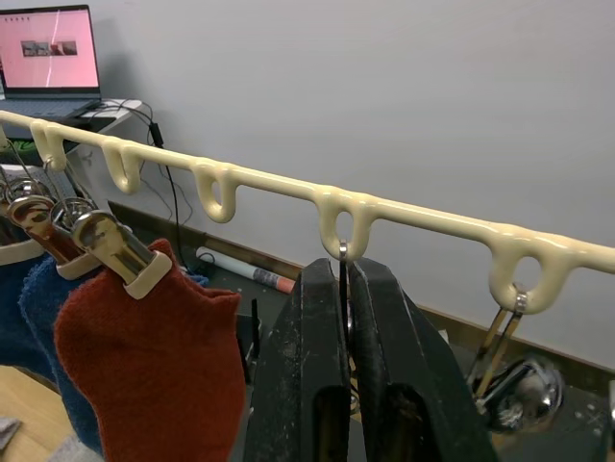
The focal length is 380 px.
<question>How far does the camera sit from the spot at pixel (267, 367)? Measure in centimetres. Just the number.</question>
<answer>6.5</answer>
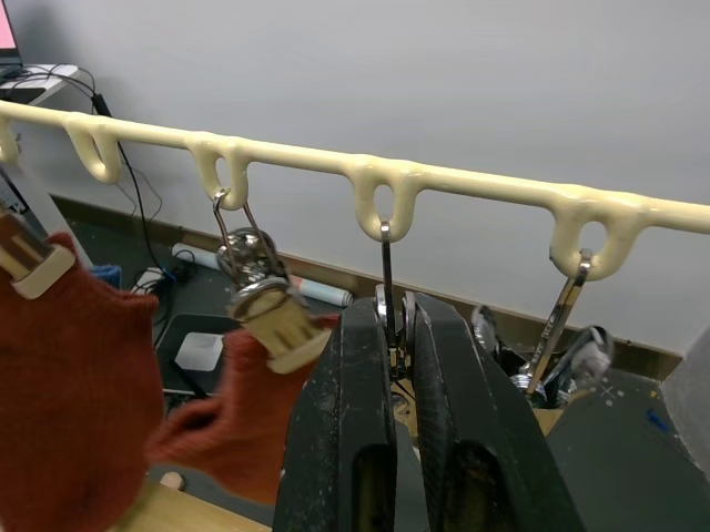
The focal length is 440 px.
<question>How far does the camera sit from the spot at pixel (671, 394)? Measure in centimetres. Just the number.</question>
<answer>96.1</answer>
